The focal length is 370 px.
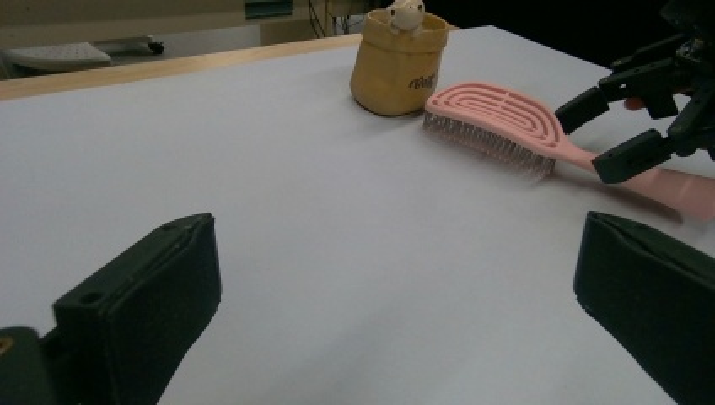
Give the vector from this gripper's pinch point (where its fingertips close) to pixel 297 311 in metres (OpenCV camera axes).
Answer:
(-0.039, 0.046, 0.066)

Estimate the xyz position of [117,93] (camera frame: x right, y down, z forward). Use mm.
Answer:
(-215, -97, 324)

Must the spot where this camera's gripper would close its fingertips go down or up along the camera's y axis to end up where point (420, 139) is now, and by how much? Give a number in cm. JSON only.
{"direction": "up", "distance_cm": 6.3}

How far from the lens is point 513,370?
0.552 ft

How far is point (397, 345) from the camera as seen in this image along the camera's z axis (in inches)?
6.75

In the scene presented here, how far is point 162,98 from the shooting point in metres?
0.326

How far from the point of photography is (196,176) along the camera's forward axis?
0.816 ft

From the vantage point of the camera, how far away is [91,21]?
3.732 feet

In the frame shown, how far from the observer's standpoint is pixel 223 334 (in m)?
0.166

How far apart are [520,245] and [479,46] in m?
0.426

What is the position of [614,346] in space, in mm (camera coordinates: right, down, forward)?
(130, 73, 184)

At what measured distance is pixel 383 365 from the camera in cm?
16.3

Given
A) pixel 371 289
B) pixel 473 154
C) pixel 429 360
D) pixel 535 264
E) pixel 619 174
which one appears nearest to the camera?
pixel 429 360

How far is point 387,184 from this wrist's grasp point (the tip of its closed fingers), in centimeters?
15.5

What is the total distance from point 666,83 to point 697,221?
0.348 feet

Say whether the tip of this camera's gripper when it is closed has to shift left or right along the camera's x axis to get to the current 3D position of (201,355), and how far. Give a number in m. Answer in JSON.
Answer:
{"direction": "left", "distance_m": 0.077}

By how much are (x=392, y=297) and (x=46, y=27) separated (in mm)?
1415

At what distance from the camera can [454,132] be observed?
322 millimetres

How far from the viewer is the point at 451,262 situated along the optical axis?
21.6 centimetres

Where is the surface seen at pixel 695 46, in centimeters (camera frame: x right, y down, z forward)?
(23.3, -10.8, 25.1)

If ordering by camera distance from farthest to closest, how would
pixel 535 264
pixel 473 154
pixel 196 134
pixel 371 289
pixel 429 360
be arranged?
pixel 473 154 > pixel 196 134 > pixel 535 264 > pixel 371 289 > pixel 429 360

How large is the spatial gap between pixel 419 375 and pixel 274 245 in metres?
0.103

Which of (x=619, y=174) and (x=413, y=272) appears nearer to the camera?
(x=413, y=272)

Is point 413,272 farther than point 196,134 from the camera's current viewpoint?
No

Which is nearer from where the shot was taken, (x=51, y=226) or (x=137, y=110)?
(x=51, y=226)

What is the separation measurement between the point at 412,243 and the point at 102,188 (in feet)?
0.650

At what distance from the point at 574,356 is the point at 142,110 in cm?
35.0
